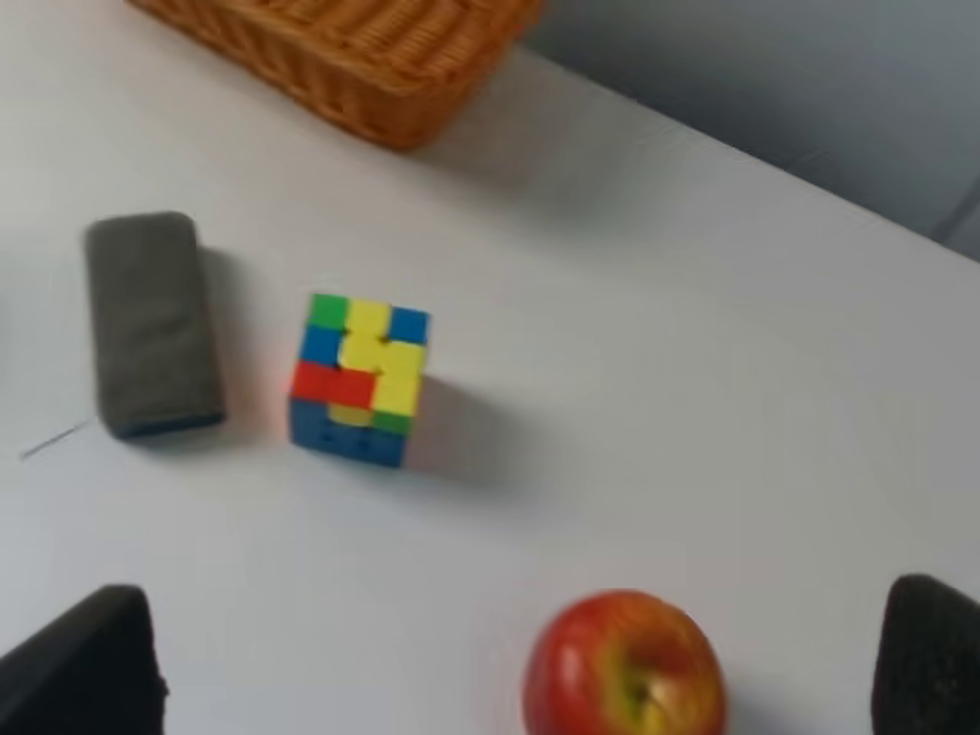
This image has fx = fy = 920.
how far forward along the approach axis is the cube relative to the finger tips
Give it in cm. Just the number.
27.0
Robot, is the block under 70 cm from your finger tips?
Yes
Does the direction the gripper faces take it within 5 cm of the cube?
No
